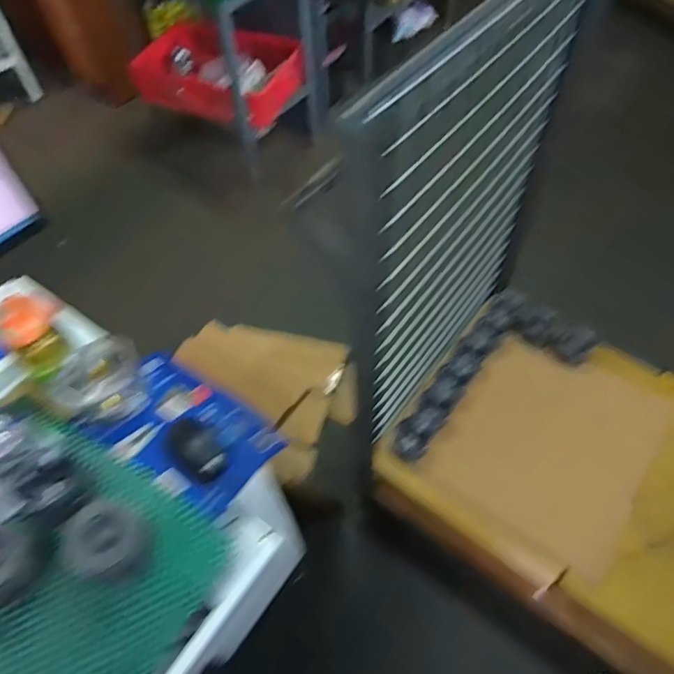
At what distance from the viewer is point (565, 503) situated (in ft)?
3.820

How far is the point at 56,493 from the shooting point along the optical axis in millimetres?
671

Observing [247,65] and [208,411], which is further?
[247,65]

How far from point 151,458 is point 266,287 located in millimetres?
1364

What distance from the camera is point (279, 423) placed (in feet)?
5.465

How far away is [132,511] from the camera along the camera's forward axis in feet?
2.332

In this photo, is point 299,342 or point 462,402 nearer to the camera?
point 462,402

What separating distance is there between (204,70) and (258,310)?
115.1 cm

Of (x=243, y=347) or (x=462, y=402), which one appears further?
(x=243, y=347)

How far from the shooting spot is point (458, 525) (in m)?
1.248

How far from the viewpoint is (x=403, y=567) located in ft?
4.290

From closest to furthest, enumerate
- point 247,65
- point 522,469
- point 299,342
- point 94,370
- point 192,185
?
point 94,370
point 522,469
point 299,342
point 247,65
point 192,185

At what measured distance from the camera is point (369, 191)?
6.466 feet

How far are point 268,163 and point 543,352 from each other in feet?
4.629

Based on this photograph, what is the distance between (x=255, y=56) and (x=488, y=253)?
129.8 cm

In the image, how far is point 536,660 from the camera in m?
1.117

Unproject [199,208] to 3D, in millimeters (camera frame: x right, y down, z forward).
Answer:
(-594, -554, 2179)

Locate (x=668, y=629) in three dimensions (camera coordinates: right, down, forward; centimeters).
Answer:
(86.7, 76.5, 131.5)

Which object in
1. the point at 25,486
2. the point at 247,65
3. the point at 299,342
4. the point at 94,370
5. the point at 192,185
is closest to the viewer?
the point at 25,486

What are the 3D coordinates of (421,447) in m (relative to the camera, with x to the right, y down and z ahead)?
(0.204, 0.266, 1.209)

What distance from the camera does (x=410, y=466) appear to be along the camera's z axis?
4.149 feet

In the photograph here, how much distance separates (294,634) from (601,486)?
84.2 centimetres

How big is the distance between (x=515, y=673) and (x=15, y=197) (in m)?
1.341
